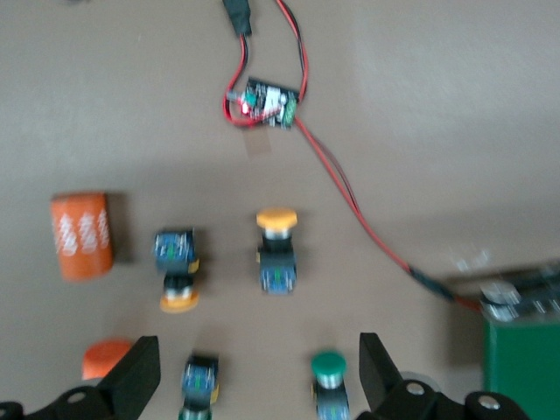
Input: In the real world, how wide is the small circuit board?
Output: 3.5 centimetres
